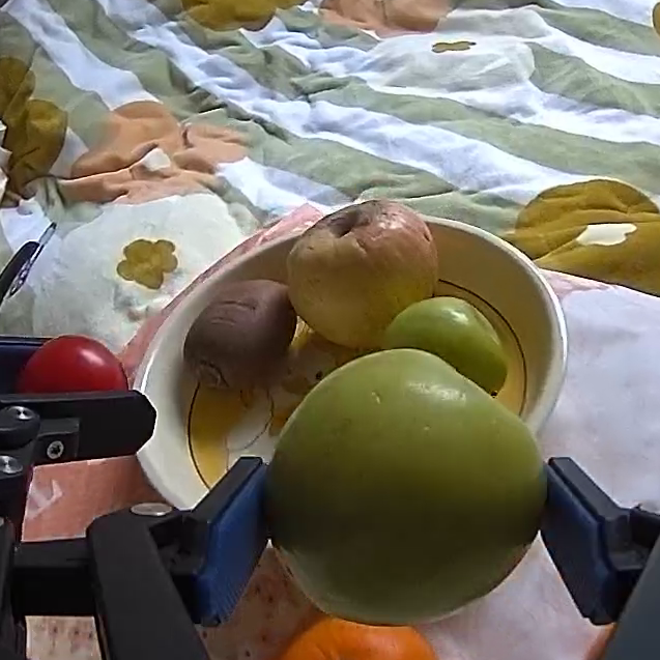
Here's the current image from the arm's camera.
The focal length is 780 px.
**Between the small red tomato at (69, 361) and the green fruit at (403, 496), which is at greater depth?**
the small red tomato

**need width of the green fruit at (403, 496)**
1.8 in

